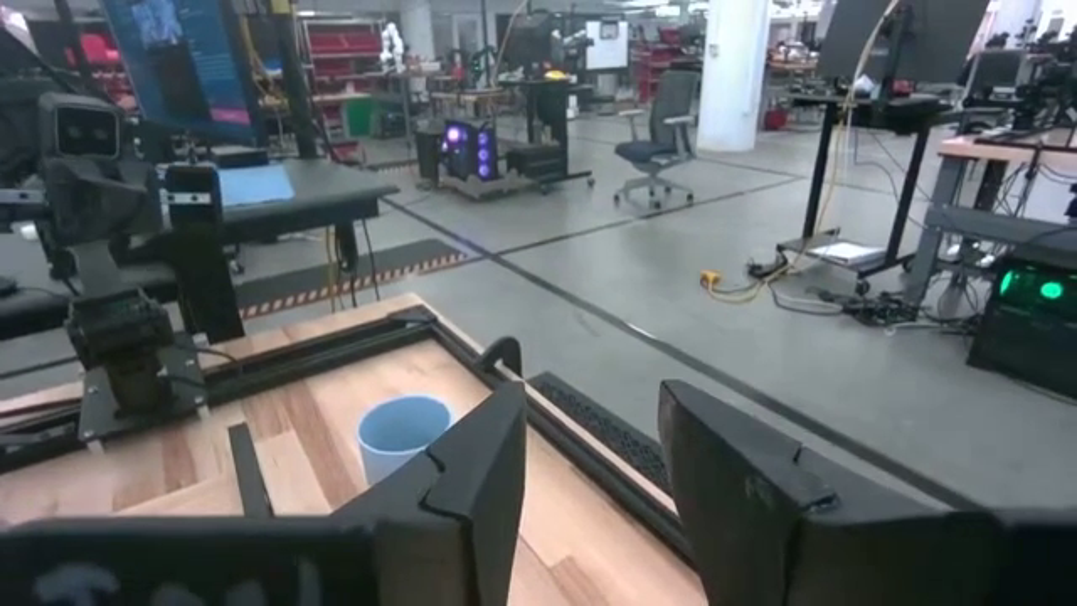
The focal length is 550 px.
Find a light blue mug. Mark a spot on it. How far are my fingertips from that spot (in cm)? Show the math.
Where the fingertips would meet: pixel (593, 398), depth ≈ 10.9 cm
Light blue mug: pixel (401, 426), depth ≈ 52.4 cm
Ahead = object depth - fingertip depth = 52.4 - 10.9 = 41.5 cm
Right of the fingertips ≈ -14.4 cm
Down from the fingertips ≈ 9.8 cm
Straight-line distance = √(ahead² + right² + down²) = √(41.5² + (-14.4)² + 9.8²) = 45.0 cm
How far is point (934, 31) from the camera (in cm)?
243.6
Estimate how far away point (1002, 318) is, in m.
2.13
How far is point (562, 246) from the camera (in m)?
3.68
